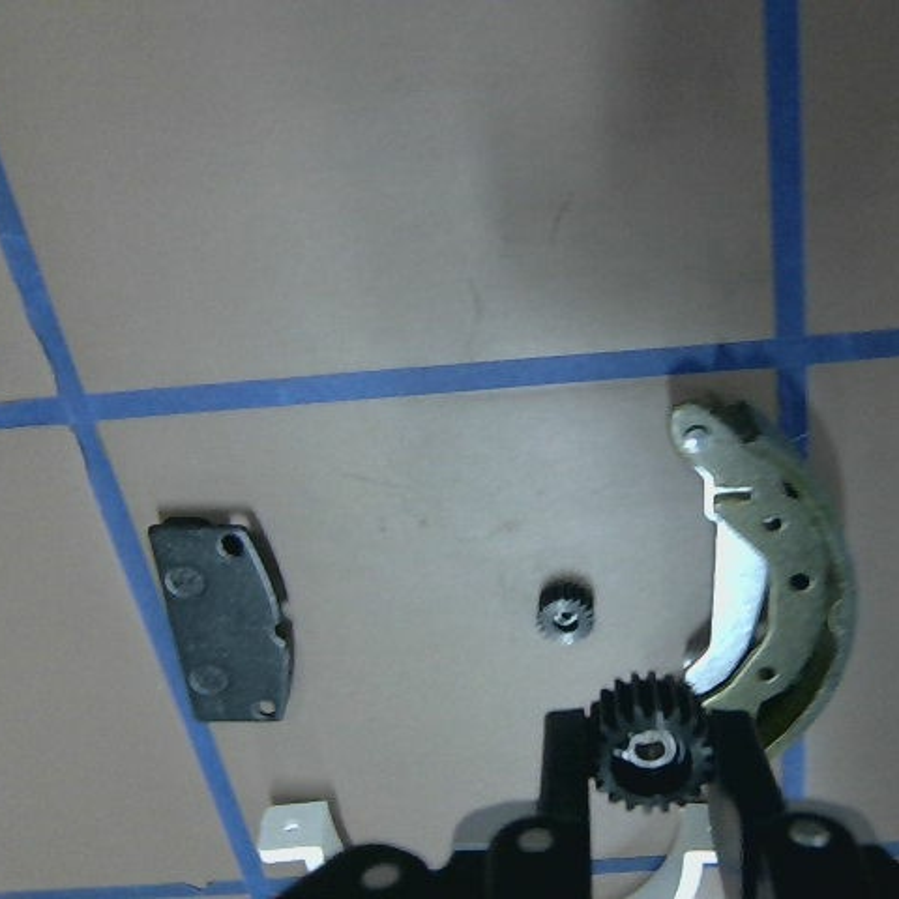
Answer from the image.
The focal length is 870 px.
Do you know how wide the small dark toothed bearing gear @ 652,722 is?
1.9 cm.

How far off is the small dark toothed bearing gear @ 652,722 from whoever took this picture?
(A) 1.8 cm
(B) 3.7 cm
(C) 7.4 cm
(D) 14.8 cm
D

